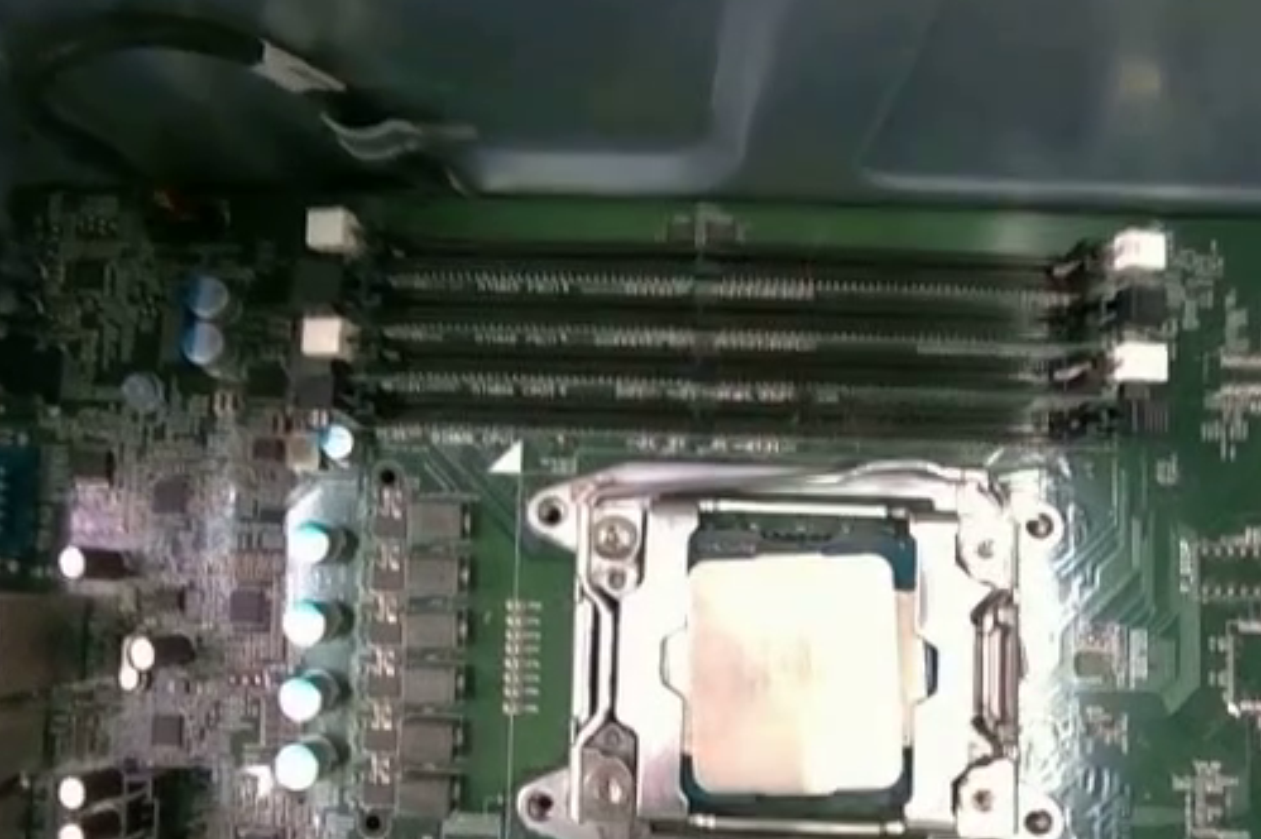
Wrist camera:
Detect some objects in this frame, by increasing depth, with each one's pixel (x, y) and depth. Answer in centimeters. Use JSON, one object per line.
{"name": "black cable", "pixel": [44, 56], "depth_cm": 14.1}
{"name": "cylindrical capacitor", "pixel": [77, 792], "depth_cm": 17.9}
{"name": "cylindrical capacitor", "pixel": [142, 650], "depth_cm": 18.1}
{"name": "cylindrical capacitor", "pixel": [74, 562], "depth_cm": 18.2}
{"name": "cylindrical capacitor", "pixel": [296, 766], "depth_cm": 18.2}
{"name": "cylindrical capacitor", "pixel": [304, 696], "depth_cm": 18.4}
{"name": "cylindrical capacitor", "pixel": [309, 622], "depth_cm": 18.4}
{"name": "cylindrical capacitor", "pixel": [314, 542], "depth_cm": 18.6}
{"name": "cylindrical capacitor", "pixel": [203, 342], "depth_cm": 18.8}
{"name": "cylindrical capacitor", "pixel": [205, 296], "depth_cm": 18.9}
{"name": "black RAM slot", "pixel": [420, 309], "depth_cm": 19.3}
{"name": "black RAM slot", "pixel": [908, 367], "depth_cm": 19.3}
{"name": "black RAM slot", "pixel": [832, 420], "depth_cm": 19.3}
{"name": "black RAM slot", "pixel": [415, 259], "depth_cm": 19.4}

